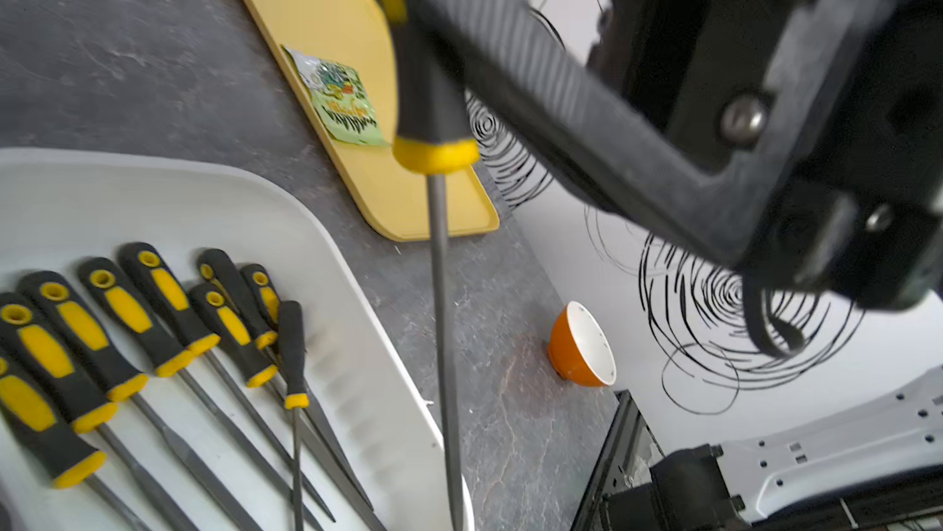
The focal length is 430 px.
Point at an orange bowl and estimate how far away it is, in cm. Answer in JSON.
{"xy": [586, 365], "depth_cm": 54.0}
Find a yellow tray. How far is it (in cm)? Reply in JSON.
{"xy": [318, 14], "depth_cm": 49.3}
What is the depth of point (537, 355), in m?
0.565
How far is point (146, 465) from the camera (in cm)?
19.5
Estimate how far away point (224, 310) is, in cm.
24.2
